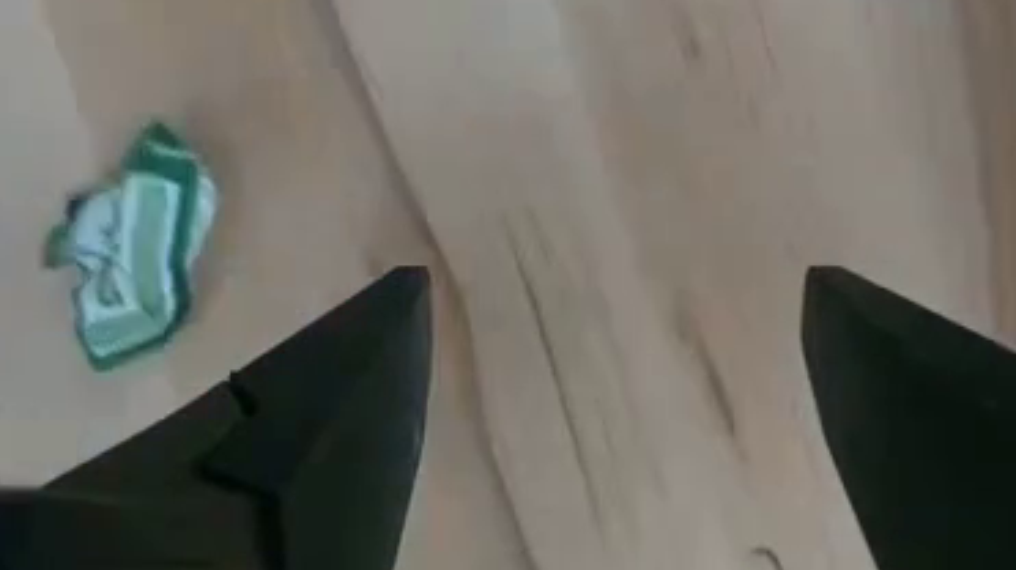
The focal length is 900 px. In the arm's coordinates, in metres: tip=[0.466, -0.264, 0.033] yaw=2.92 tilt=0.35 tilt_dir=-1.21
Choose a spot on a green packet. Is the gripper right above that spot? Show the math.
Green packet: at (130, 237)
Going straight down, the gripper lands at: (661, 265)
Error right in the picture: about -0.085 m
Error up in the picture: about 0.003 m
Picture right, in the arm's axes = (cos(yaw), sin(yaw)) = (cos(2.92), sin(2.92)) = (-0.976, 0.220)
Picture up, in the arm's axes = (-sin(yaw), cos(yaw)) = (-0.220, -0.976)
Move = error right * picture right + error up * picture up = -0.085 * (-0.976, 0.220) + 0.003 * (-0.220, -0.976) = (0.082, -0.022) m
Goal = tip + move = (0.466, -0.264) + (0.082, -0.022) = (0.548, -0.286) m
Length of the move = sqrt(0.082^2 + (-0.022)^2) = 0.085 m
Lined up (within 0.02 m)? 0.085 >= 0.02, so no
